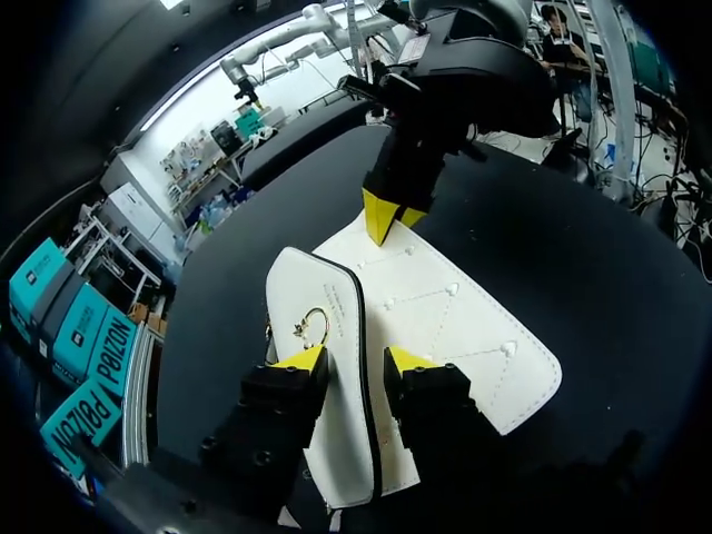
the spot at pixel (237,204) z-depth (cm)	354
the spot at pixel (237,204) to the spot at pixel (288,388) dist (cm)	412
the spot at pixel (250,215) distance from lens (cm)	53
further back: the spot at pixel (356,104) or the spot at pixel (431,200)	spot at pixel (356,104)
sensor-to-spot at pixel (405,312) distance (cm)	14
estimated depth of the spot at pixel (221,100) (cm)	296
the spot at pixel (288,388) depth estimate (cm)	7
